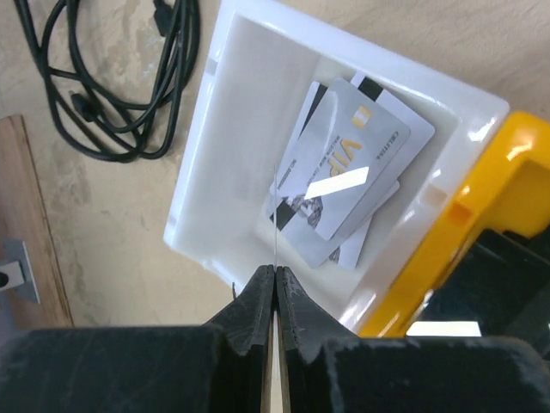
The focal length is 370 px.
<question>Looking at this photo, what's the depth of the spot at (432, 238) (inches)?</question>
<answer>I'd say 4.9 in.</answer>
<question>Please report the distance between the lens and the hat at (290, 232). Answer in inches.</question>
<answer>I can't see the hat here.</answer>
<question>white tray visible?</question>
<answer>Yep.</answer>
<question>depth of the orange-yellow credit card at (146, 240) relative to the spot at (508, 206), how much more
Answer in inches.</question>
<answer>There isn't an orange-yellow credit card in this view.</answer>
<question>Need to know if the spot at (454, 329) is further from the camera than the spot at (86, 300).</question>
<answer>Nope.</answer>
